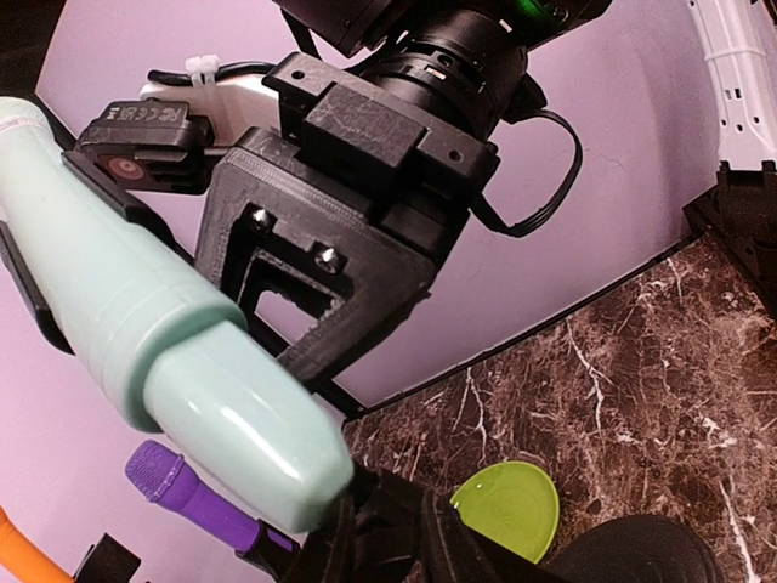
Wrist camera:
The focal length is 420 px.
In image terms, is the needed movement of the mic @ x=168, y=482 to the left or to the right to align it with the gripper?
right
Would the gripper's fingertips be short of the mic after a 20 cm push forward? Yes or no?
no
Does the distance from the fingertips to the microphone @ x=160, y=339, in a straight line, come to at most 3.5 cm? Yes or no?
no
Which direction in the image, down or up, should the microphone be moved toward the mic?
down
